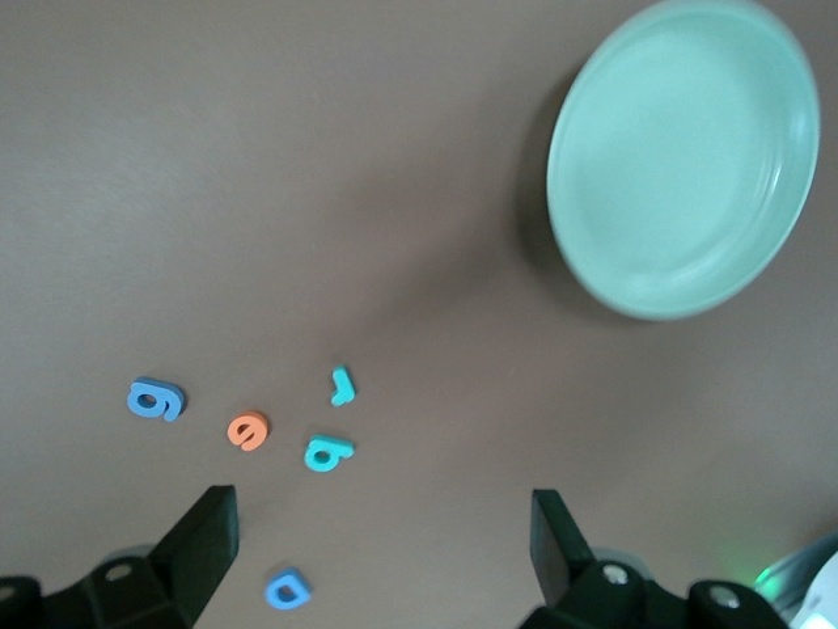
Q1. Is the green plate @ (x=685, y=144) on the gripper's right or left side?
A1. right

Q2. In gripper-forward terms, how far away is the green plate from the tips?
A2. about 8.0 in

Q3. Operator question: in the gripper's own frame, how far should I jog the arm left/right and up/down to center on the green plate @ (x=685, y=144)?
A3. right by 7.7 in / up by 6.1 in

